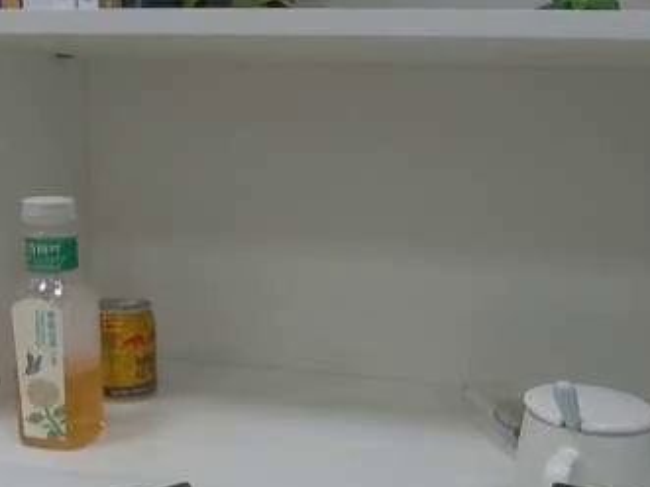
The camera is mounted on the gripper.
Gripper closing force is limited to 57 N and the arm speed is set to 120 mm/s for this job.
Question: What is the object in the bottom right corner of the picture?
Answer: A white mug with a lid

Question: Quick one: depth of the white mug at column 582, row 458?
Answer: 45.3 cm

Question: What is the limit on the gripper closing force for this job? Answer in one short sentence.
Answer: The gripper closing force is limited to 57 N.

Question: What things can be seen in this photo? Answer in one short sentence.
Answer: A partly full bottle of orange-brown drink, a gold can and a lidded white mug are on a white shelf, with parts of a few items on the shelf above.

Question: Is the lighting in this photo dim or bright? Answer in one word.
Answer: Dim

